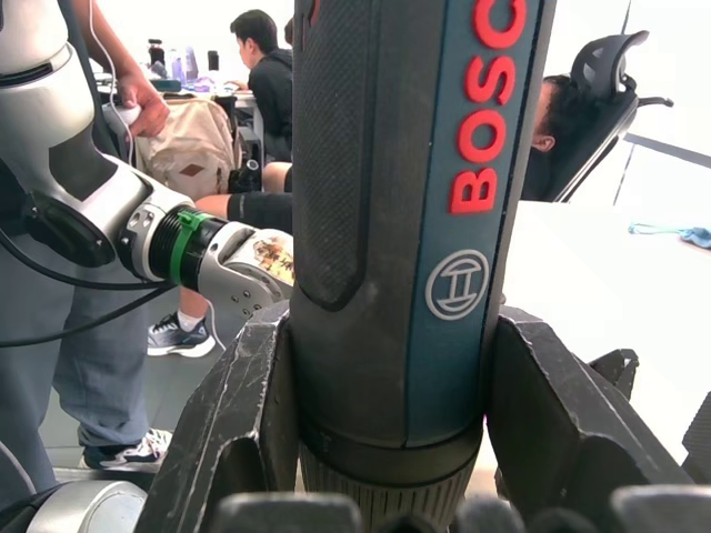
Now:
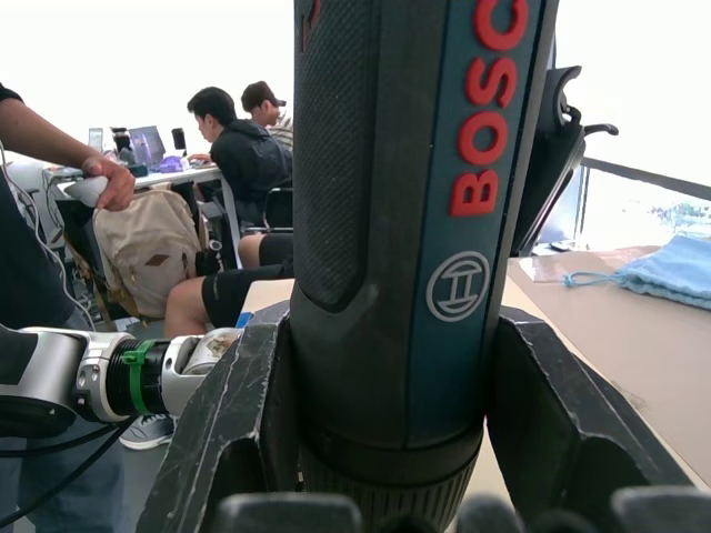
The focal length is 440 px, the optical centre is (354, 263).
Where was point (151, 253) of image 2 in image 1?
[187, 162]
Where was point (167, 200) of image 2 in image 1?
[209, 111]
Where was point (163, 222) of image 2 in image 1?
[204, 132]
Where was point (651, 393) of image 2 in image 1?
out of view
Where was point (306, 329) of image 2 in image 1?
on the gripper
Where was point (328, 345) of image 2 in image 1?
on the gripper
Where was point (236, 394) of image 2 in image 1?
on the gripper
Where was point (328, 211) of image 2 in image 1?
on the gripper
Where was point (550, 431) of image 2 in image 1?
on the gripper
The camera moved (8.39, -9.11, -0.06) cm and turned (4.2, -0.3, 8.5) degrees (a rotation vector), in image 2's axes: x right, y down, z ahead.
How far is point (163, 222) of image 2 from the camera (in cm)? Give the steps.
Match in image 1: (204, 132)
Lens distortion: small
With the camera's turn undone = (204, 132) rotated by (-4.2, 0.3, -8.5) degrees = (194, 189)
Disparity in y = 189 - 222 = -33 px
Pixels from centre = 189 - 263 = -74 px
Depth = (focal length × move down - pixels from centre × move ahead) / disparity = (440 × (-9.11) - (-74) × (-0.06)) / (-33) = (-4008.4 - 4.44) / (-33) = -4012.84 / (-33) = 121.6 cm
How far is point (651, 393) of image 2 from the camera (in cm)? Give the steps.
Match in image 1: out of view, so can't triangulate
Depth by eye ≈ 40.4 cm
